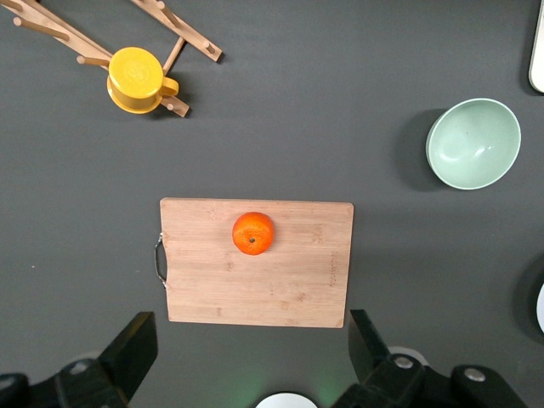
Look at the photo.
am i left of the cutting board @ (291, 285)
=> yep
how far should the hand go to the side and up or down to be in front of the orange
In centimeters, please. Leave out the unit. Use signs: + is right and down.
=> (-2.3, -0.1)
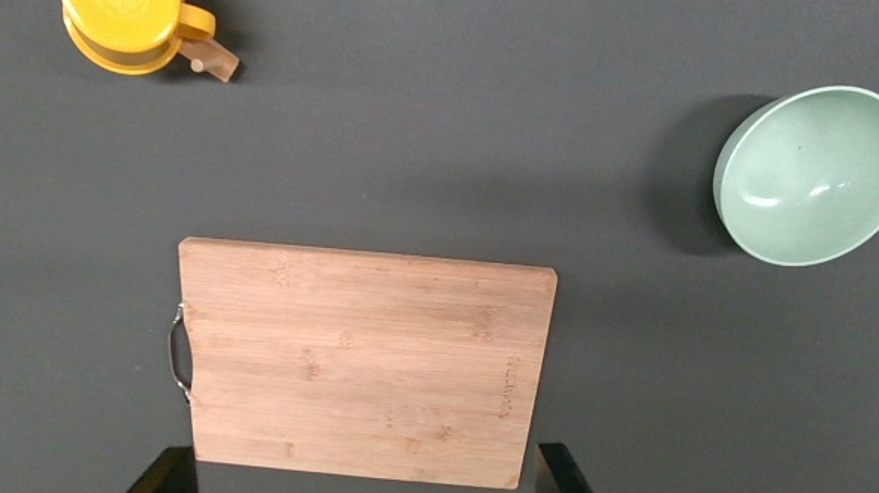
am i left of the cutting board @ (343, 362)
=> nope
